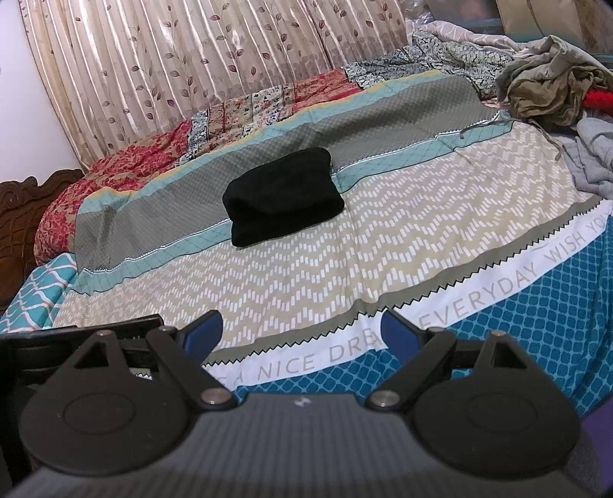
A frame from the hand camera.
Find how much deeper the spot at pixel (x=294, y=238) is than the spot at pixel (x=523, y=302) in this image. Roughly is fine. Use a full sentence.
The difference in camera distance, the spot at pixel (x=294, y=238) minus the spot at pixel (x=523, y=302), is 0.24 meters.
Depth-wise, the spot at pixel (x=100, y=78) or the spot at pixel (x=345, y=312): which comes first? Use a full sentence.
Of the spot at pixel (x=100, y=78) and the spot at pixel (x=345, y=312), the lower depth value goes to the spot at pixel (x=345, y=312).
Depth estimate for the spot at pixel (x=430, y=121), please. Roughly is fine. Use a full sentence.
Looking through the camera, the spot at pixel (x=430, y=121) is about 0.52 meters away.
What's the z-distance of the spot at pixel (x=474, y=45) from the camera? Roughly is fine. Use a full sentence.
The spot at pixel (x=474, y=45) lies at roughly 0.53 meters from the camera.
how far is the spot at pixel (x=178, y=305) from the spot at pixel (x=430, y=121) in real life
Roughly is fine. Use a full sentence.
The 3D distance between the spot at pixel (x=430, y=121) and the spot at pixel (x=178, y=305) comes to 0.59 meters.
